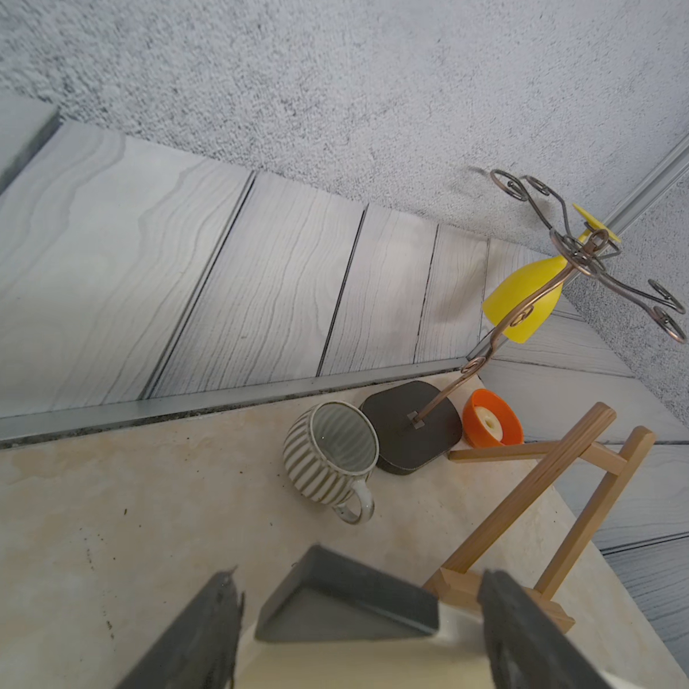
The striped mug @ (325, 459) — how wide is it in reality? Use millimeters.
approximately 98 millimeters
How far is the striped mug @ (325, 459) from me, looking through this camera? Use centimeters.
approximately 38.1 centimeters
